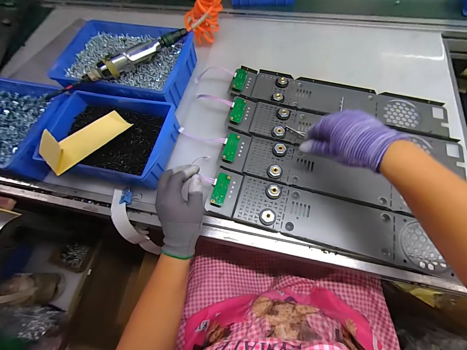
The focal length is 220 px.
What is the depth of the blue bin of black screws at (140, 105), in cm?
46.7
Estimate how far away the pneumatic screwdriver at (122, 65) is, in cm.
48.1
